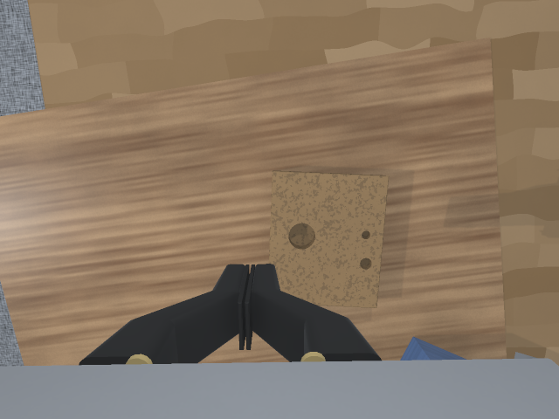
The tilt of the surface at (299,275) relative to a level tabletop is 0 deg.
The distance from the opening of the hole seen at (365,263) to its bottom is 0.6 cm.
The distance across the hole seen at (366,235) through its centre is 0.5 cm.
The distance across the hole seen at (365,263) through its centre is 0.7 cm.
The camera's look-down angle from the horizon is 82 deg.
